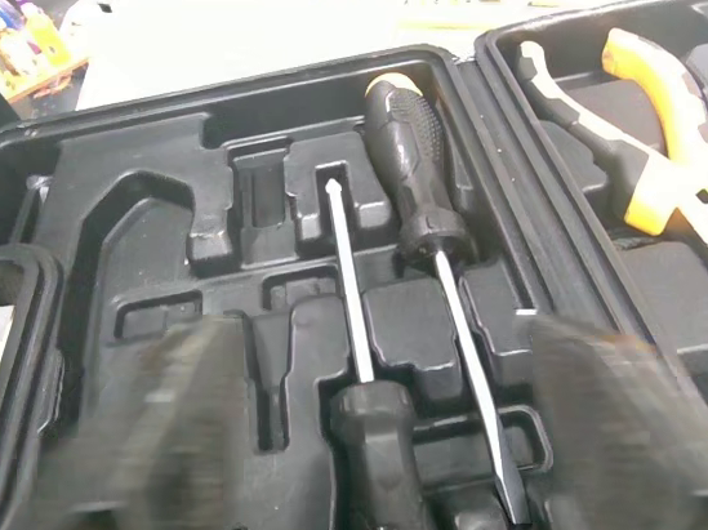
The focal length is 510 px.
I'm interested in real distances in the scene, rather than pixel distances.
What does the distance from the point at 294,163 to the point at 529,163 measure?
0.079 m

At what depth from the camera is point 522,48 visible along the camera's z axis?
0.193 m

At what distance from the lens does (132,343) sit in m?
0.153

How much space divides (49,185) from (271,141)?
0.084 meters

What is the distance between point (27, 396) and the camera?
0.129 meters

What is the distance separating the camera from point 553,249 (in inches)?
5.55

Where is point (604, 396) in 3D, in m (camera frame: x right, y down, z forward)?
(0.035, 0.018, 0.070)

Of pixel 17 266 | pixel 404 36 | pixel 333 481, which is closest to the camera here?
pixel 333 481

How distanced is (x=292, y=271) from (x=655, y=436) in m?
0.118

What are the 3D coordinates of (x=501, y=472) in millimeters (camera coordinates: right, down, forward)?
(34, 48, 115)

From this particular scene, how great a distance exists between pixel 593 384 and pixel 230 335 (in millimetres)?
63

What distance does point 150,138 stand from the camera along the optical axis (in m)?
0.196

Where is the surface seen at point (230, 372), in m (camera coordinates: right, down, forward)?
(-0.023, 0.020, 0.092)

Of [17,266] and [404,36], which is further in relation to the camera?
[404,36]

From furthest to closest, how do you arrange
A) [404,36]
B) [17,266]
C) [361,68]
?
[404,36]
[361,68]
[17,266]

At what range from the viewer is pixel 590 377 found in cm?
7.4

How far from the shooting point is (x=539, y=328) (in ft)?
0.320

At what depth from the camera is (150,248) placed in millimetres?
174

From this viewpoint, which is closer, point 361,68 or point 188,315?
point 188,315

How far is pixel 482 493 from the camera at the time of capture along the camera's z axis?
4.46 inches

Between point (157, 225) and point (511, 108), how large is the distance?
130 millimetres

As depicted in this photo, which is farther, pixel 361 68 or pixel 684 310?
pixel 361 68

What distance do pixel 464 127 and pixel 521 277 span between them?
0.063 meters
